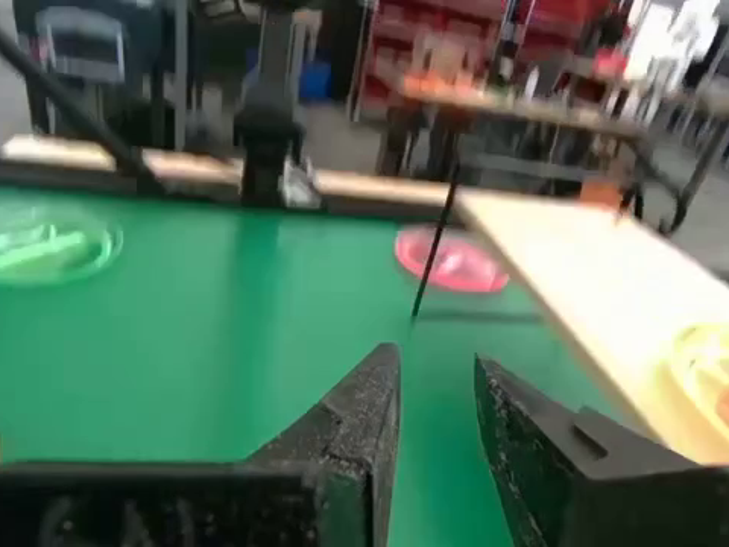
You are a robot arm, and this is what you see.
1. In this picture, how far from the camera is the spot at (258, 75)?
61.5 cm
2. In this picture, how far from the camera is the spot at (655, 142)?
317.3 cm
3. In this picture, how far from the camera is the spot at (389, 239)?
68.6 cm
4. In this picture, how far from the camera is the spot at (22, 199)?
57.9 cm
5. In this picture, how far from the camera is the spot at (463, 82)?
308.5 cm
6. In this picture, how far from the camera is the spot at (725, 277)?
302.5 cm
